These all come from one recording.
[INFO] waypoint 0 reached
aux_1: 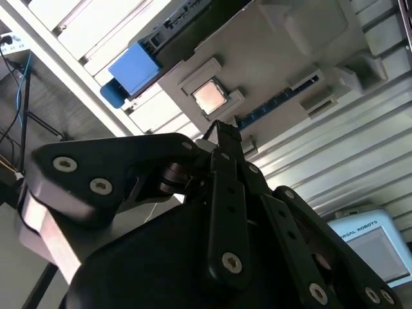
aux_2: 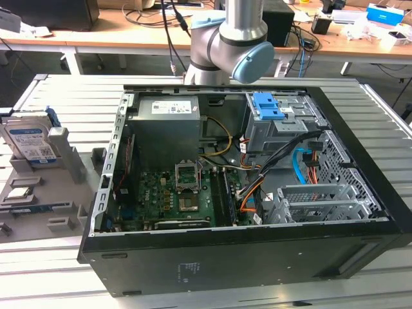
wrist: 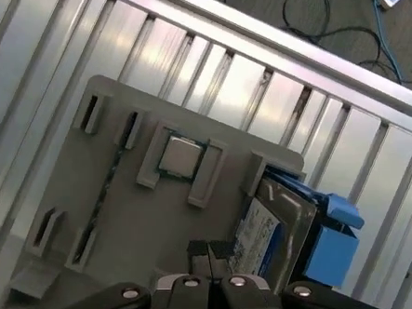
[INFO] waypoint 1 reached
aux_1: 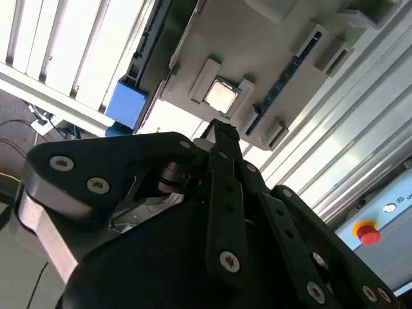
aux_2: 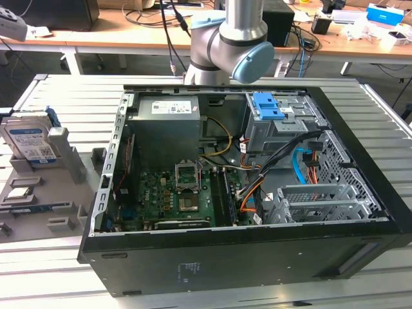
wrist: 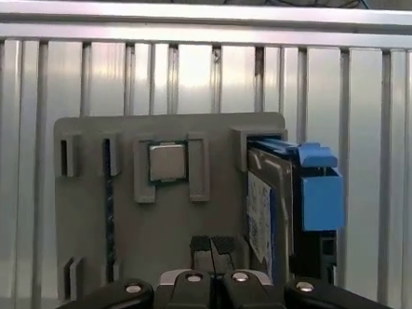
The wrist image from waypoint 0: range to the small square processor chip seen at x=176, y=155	32.0 centimeters
